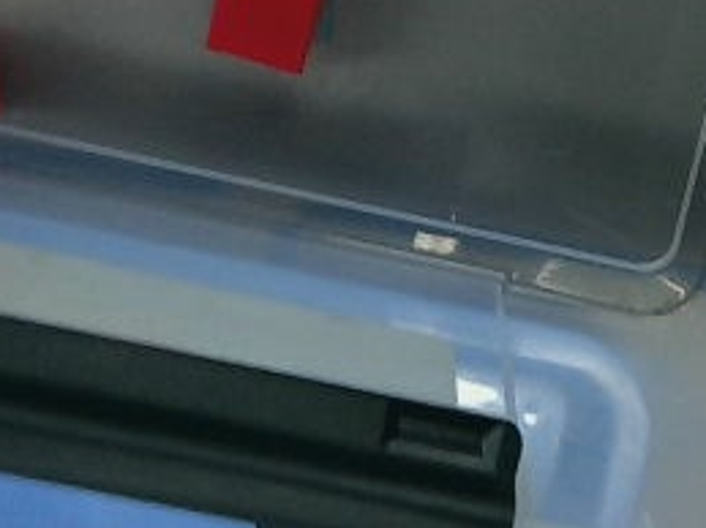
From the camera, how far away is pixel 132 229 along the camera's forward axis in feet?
1.353

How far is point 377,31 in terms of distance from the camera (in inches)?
16.60

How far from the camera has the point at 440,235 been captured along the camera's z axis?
0.435 m

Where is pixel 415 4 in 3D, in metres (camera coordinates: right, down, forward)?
(0.021, -0.088, 0.419)

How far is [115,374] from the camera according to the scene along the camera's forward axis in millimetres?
282

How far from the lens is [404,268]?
0.436 metres

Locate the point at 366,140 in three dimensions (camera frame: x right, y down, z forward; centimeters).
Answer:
(0.5, -4.2, 42.9)

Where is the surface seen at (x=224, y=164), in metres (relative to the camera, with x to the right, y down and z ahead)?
(-0.043, -0.034, 0.432)

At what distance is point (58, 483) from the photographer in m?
0.280

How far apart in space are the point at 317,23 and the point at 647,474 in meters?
0.194

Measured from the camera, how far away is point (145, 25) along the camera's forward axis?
42.3cm

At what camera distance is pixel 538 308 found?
0.429m

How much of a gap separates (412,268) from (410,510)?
0.554ft

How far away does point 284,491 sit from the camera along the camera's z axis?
0.277m

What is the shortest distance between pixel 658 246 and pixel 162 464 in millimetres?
220
